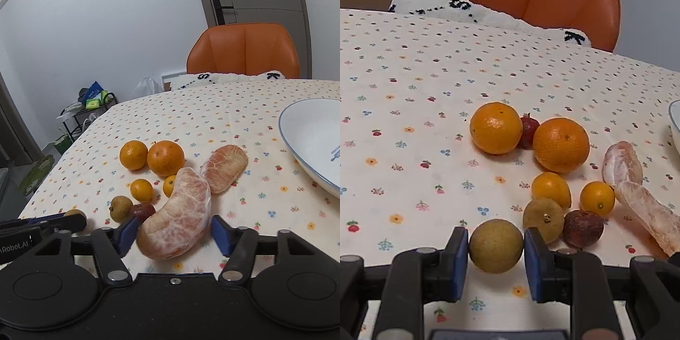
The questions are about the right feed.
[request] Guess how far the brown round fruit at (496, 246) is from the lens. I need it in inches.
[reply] 5.8 inches or so.
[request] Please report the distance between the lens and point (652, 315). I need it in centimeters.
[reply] That's 7.2 centimeters.
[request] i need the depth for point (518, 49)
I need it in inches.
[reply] Maybe 18.1 inches.
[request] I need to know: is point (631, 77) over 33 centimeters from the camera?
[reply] yes
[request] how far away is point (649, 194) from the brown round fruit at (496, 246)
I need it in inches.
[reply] Looks like 5.3 inches.
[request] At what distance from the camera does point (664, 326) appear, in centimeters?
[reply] 6.1 centimeters or so.
